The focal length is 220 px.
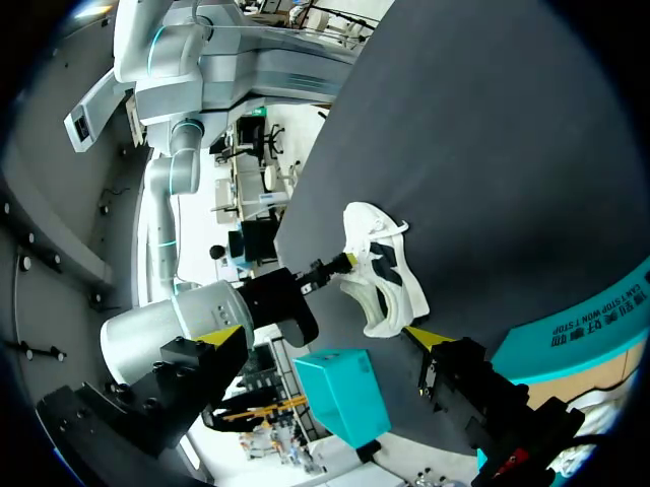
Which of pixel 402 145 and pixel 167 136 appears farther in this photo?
pixel 167 136

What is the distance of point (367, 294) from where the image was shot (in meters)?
0.38

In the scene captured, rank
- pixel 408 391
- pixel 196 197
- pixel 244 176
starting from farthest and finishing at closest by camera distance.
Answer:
pixel 244 176 → pixel 196 197 → pixel 408 391

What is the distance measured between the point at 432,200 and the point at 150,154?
15.713 feet

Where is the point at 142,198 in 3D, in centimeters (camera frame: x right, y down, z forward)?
(-321.0, -89.8, 272.9)

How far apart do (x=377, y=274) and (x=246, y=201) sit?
12.414ft

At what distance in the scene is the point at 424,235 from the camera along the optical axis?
352mm

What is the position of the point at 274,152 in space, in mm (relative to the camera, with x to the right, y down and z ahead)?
(-887, -1753, 3567)

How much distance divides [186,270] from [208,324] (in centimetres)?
342.4

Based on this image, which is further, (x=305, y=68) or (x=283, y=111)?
(x=283, y=111)

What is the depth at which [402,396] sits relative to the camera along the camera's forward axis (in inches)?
16.99

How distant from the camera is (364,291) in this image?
38.5 centimetres

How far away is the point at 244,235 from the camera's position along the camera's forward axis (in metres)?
2.15

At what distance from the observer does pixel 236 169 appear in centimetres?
342.9

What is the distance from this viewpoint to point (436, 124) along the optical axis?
0.905 feet

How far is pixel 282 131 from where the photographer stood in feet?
10.31

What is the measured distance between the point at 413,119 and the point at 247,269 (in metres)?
2.84

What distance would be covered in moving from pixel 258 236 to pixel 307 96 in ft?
5.64

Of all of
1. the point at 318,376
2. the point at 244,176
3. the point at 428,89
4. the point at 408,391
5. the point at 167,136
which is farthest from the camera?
the point at 244,176

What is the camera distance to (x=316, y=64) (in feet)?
2.00

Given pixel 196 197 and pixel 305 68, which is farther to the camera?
pixel 196 197

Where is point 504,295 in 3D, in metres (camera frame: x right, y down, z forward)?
(0.259, 0.067, 0.221)

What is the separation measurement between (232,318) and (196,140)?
64.3cm
